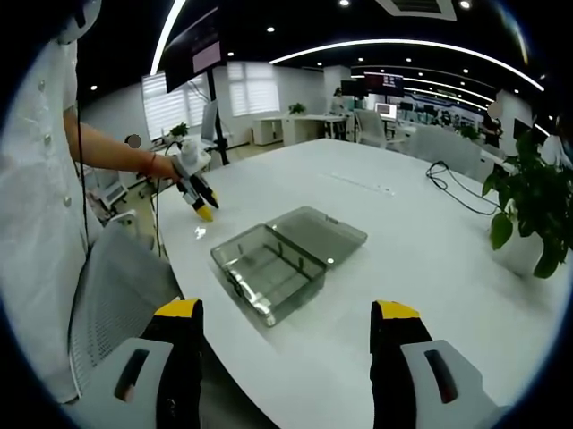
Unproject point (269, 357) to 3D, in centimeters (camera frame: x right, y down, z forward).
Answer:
(-2.1, 16.9, 18.8)

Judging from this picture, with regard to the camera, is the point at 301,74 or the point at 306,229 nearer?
the point at 306,229

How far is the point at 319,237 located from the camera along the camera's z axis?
338mm

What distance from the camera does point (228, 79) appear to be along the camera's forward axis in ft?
12.75

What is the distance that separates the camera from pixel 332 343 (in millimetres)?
197

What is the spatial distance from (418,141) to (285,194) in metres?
0.90

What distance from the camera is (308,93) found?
5405mm

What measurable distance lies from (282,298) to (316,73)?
23.858ft

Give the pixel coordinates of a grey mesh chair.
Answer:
(117,305)

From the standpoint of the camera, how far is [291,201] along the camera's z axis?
510 mm

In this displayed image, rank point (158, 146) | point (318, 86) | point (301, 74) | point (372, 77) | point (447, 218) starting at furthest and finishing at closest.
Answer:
point (318, 86) > point (301, 74) > point (158, 146) > point (372, 77) > point (447, 218)

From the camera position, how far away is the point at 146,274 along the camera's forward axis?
10.06 inches

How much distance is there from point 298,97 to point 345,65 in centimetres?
192.8

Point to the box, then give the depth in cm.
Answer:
(269, 273), 30.7 cm

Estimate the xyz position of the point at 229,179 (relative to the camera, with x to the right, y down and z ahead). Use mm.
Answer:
(-224, -157, 707)

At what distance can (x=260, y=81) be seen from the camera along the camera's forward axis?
14.442 feet

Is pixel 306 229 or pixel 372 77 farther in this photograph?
pixel 372 77

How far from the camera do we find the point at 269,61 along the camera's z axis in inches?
163.90

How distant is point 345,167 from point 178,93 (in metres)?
4.96
